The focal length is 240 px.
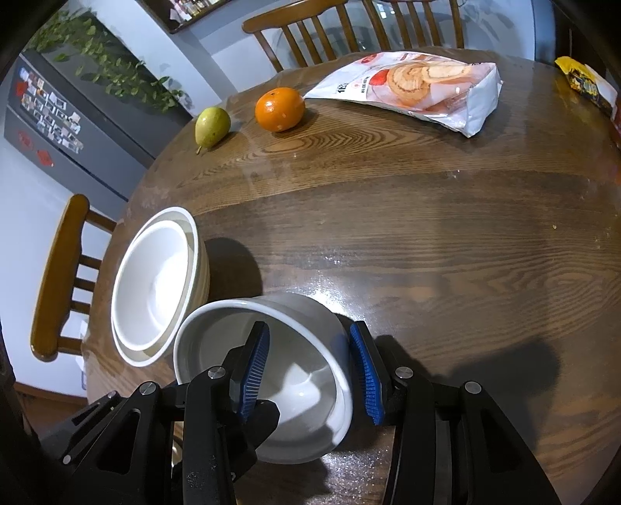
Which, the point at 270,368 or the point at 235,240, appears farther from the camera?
the point at 235,240

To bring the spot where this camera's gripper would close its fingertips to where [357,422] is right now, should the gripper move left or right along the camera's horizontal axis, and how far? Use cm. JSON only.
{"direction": "right", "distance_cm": 2.9}

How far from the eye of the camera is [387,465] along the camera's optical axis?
0.104 metres

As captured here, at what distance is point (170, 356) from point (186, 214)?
0.460 feet

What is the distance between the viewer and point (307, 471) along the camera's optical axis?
0.389 feet

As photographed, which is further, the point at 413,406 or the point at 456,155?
the point at 456,155

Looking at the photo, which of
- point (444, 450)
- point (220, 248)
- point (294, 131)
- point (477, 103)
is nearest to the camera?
point (444, 450)

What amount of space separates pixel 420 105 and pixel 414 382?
0.687 ft

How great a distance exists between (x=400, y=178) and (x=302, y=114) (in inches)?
5.84

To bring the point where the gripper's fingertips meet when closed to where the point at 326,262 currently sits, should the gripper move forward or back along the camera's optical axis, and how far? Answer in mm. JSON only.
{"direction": "forward", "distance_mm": 44}

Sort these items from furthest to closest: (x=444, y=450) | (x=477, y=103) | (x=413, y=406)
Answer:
1. (x=477, y=103)
2. (x=444, y=450)
3. (x=413, y=406)

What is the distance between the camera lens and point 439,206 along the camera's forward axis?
0.505 ft

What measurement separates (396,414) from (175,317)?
0.141 meters

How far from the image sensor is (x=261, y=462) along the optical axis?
131 mm

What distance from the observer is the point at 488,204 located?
138 mm

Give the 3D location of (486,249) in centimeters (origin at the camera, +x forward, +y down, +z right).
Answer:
(12.9, -1.1, 12.1)

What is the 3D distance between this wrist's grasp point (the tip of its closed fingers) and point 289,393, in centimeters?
3.8

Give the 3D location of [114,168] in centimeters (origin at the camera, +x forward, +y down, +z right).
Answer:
(84.1, -49.2, -98.6)

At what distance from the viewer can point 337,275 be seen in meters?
0.166

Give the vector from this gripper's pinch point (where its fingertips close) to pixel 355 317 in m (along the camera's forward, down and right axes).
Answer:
(0.021, -0.003, 0.029)

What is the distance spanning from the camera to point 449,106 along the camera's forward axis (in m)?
0.137

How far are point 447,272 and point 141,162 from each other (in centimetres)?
122.5

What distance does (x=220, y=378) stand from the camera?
0.239ft

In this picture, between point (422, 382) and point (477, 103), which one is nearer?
point (422, 382)

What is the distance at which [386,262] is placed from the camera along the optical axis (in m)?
0.155

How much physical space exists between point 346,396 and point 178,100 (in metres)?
1.440

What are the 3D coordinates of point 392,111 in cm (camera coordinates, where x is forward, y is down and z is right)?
(20.8, -16.6, 9.1)
